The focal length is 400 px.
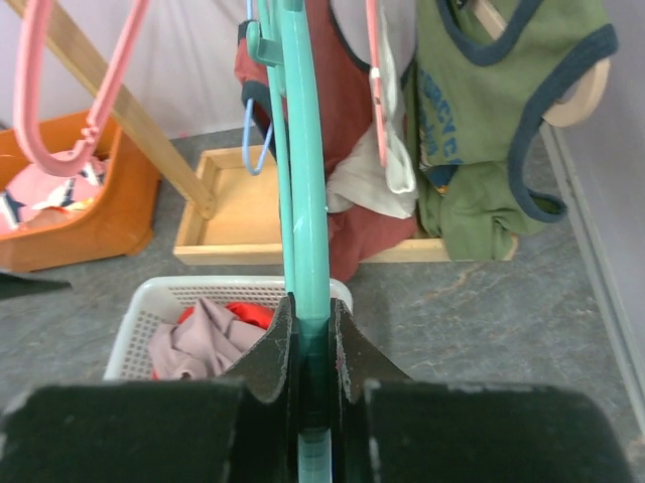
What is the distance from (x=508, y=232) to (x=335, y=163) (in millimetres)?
283

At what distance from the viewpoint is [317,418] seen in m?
0.11

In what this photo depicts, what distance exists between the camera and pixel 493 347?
0.56m

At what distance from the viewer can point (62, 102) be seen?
0.86m

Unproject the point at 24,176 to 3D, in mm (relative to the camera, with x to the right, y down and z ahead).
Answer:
(-599, -133, 787)

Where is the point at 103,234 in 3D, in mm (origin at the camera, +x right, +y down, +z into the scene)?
(-389, -13, 699)

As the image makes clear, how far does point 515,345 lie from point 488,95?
14.57 inches

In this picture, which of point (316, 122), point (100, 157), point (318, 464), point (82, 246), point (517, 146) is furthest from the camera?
point (100, 157)

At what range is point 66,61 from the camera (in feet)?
1.52

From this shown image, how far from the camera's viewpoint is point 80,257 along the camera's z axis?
763 mm

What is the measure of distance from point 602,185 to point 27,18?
0.73 m

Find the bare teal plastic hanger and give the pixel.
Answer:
[307,202]

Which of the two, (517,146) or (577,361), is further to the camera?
(577,361)

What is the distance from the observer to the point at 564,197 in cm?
64.1

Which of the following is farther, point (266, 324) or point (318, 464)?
point (266, 324)

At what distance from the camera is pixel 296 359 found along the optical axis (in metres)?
0.08

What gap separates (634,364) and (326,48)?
56.6 cm

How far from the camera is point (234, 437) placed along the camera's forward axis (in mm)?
35
